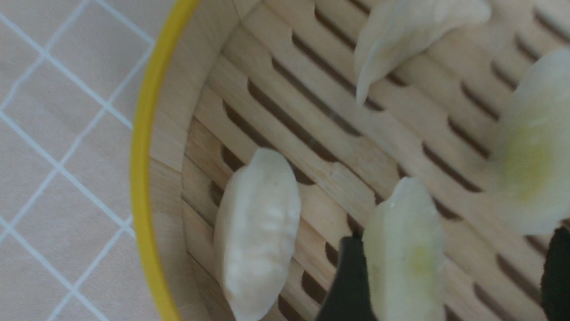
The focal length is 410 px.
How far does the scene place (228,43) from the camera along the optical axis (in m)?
0.213

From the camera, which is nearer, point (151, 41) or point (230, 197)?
point (230, 197)

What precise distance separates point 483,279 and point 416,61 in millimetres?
104

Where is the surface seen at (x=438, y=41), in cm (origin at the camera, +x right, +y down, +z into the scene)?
(7.3, -5.7, 19.9)

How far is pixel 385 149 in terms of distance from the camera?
195 millimetres

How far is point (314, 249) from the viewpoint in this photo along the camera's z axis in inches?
7.52

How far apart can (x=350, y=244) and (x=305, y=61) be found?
12.0cm

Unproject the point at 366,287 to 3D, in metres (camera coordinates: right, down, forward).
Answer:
(0.018, 0.028, 0.093)

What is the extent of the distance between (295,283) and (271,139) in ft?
0.227

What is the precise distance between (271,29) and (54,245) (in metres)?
0.156

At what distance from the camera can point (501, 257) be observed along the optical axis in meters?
0.181

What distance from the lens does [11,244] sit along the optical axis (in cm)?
21.2

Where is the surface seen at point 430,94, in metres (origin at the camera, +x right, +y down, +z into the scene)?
(0.069, -0.031, 0.196)

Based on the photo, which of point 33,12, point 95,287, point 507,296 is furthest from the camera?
point 33,12

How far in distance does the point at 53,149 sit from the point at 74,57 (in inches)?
2.02

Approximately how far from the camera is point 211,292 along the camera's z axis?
0.194 m

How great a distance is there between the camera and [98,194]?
0.694 ft

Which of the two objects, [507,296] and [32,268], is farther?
[32,268]

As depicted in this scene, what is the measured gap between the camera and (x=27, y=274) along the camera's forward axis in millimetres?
209

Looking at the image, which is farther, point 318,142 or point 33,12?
point 33,12

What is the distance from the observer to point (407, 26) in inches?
7.40

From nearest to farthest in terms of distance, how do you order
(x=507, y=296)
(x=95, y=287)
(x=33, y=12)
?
(x=507, y=296) < (x=95, y=287) < (x=33, y=12)

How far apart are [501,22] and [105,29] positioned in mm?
201
